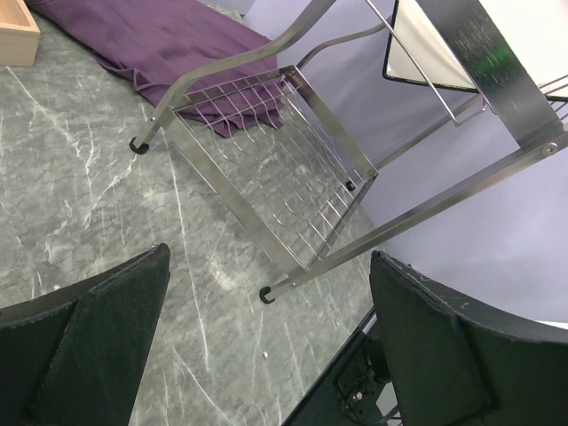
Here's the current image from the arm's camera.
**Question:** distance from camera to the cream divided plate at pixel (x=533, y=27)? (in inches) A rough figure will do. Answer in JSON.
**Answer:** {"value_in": 12}

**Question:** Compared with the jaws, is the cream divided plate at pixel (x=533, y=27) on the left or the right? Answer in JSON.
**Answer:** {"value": "right"}

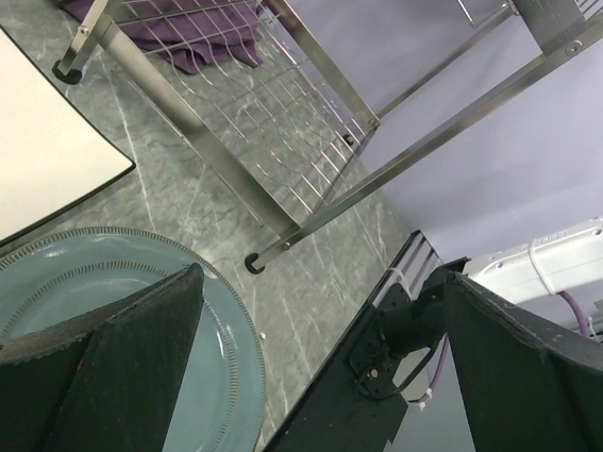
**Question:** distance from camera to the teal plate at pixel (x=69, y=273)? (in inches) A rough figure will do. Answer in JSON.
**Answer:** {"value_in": 11}

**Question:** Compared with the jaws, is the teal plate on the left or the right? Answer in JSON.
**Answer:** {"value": "left"}

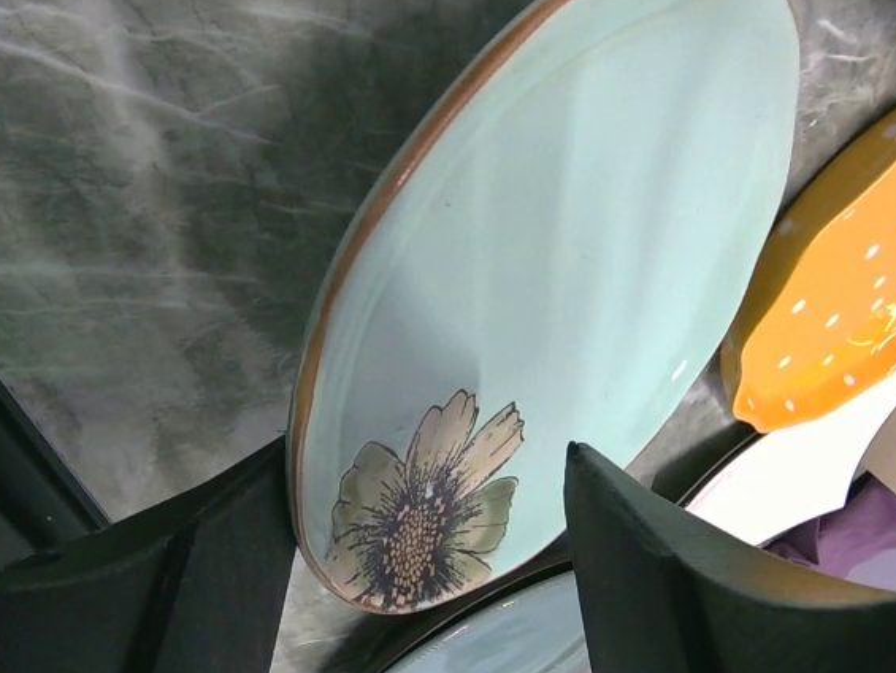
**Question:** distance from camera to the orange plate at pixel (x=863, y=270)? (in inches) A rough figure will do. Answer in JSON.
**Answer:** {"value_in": 12}

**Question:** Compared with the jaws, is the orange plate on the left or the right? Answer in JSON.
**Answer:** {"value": "right"}

